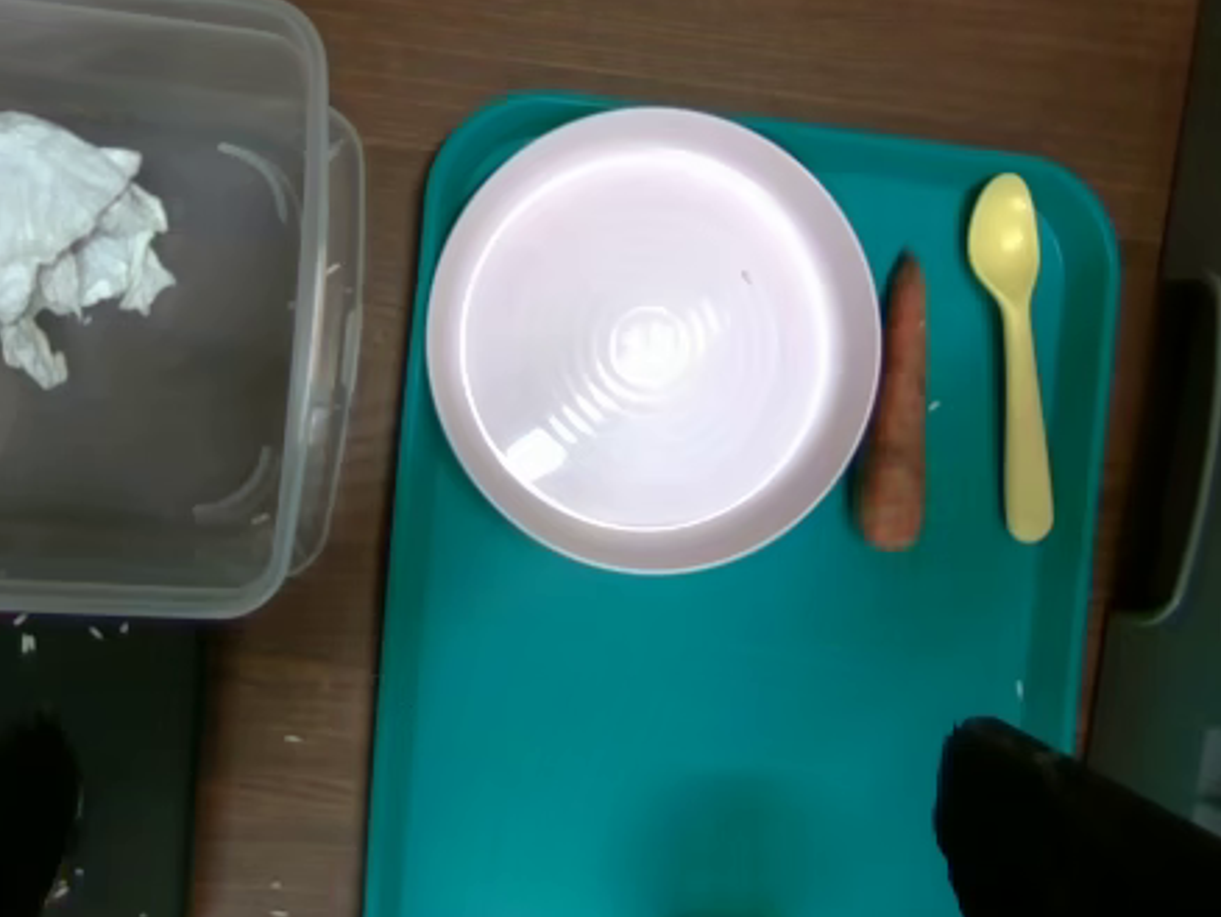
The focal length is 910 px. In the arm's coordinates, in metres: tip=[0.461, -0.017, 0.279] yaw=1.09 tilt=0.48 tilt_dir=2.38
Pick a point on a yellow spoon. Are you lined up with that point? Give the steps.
Yellow spoon: pixel (999, 235)
Spot straight below the gripper: (412, 514)
Error right in the image ~ 0.250 m
Error up in the image ~ 0.120 m
Image right, in the arm's axes = (cos(yaw), sin(yaw)) = (cos(1.09), sin(1.09)) = (0.462, 0.887)
Image up, in the arm's axes = (-sin(yaw), cos(yaw)) = (-0.887, 0.462)
Move = error right * image right + error up * image up = 0.250 * (0.462, 0.887) + 0.120 * (-0.887, 0.462) = (0.009, 0.277) m
New position = tip + move = (0.461, -0.017) + (0.009, 0.277) = (0.470, 0.260) m
Distance to move = sqrt(0.009**2 + 0.277**2) = 0.277 m
Lined up (within 0.02 m)? 0.277 >= 0.02, so no
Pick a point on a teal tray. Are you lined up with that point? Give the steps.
Teal tray: pixel (659, 737)
Spot straight below the gripper: (412, 514)
Error right in the image ~ 0.105 m
Error up in the image ~ -0.096 m
Image right, in the arm's axes = (cos(yaw), sin(yaw)) = (cos(1.09), sin(1.09)) = (0.462, 0.887)
Image up, in the arm's axes = (-sin(yaw), cos(yaw)) = (-0.887, 0.462)
Move = error right * image right + error up * image up = 0.105 * (0.462, 0.887) + (-0.096) * (-0.887, 0.462) = (0.134, 0.049) m
New position = tip + move = (0.461, -0.017) + (0.134, 0.049) = (0.595, 0.032) m
Distance to move = sqrt(0.134**2 + 0.049**2) = 0.143 m
Lined up (within 0.02 m)? 0.143 >= 0.02, so no
